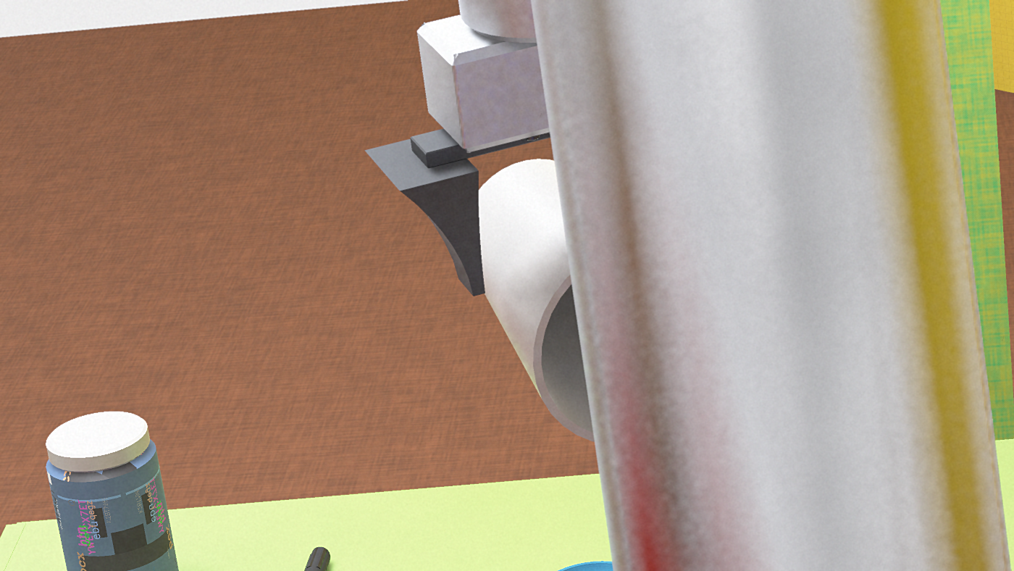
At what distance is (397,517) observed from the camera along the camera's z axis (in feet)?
7.377

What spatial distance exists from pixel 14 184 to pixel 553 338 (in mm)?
3468

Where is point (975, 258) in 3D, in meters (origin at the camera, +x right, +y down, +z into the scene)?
(0.425, -0.025, 2.610)

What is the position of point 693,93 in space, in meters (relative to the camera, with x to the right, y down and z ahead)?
(0.035, -0.036, 0.536)

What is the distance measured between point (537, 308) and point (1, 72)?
413.0 cm

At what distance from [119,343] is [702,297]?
329.2 cm

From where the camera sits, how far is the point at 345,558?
219.4cm

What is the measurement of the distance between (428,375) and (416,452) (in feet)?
0.716

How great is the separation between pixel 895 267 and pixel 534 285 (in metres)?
0.450

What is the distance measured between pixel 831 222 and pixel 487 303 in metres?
3.224

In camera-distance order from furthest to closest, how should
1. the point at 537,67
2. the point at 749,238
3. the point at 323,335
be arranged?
1. the point at 323,335
2. the point at 537,67
3. the point at 749,238

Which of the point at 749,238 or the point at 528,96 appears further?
the point at 528,96

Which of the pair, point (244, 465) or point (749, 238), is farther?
point (244, 465)

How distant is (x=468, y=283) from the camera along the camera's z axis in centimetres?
101.5

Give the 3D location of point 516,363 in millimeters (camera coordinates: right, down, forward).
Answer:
(11, 97, 3568)

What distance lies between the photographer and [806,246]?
1.764 ft

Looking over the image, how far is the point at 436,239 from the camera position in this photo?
3.996m

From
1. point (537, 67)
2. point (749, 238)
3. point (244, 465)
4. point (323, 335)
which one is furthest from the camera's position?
point (323, 335)

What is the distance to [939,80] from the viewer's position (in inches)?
21.82

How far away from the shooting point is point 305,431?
345.7cm

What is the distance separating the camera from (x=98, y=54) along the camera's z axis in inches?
197.87

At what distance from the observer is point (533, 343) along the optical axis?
97.8cm
